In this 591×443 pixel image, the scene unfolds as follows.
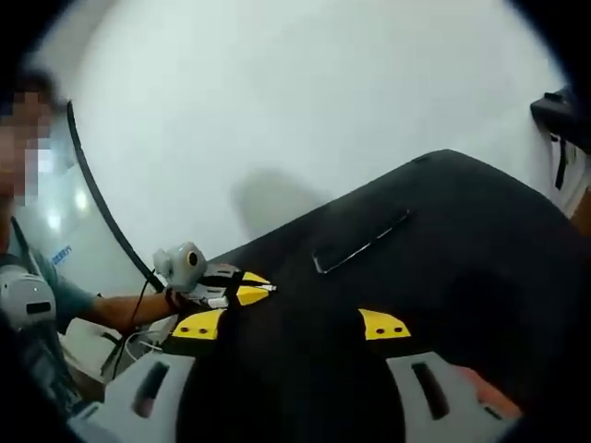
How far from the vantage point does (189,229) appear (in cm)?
65.6

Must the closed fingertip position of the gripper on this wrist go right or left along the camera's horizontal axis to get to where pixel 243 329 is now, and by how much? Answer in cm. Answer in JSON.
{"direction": "left", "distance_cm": 8.8}

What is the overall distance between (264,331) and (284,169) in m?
0.38

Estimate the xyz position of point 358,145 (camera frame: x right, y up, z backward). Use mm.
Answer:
(151, 178, -419)

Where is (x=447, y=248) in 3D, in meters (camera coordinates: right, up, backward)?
(0.165, -0.030, -0.162)

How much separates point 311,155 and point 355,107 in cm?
16.0

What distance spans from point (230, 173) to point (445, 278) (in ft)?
1.76

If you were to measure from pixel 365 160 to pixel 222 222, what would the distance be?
470mm

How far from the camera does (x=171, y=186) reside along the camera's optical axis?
22.89 inches

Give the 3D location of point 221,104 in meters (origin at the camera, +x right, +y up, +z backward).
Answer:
(-0.196, 0.309, -0.426)

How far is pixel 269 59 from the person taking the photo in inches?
13.74

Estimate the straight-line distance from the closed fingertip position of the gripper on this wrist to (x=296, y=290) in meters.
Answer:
0.15

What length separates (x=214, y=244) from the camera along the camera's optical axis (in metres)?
0.67

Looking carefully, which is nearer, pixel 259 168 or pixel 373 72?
pixel 373 72

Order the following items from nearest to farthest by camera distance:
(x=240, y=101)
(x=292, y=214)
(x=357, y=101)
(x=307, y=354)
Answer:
(x=307, y=354)
(x=357, y=101)
(x=240, y=101)
(x=292, y=214)

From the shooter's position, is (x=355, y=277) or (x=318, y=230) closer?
(x=355, y=277)

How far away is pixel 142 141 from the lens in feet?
1.68

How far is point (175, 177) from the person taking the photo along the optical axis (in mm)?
559

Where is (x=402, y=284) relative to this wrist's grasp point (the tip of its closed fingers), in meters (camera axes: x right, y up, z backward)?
(0.099, -0.010, -0.043)

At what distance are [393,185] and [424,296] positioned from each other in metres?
0.27

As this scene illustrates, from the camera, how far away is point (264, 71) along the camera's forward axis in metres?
0.37

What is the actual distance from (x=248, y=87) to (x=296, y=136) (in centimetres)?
18.2

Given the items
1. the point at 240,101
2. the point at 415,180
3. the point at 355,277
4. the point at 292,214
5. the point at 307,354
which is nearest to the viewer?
the point at 307,354

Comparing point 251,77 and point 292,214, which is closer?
point 251,77

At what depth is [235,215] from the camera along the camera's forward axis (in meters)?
0.58

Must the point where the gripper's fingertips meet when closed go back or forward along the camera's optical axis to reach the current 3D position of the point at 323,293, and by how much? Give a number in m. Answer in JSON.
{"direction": "forward", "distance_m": 0.105}

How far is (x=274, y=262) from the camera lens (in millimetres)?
381
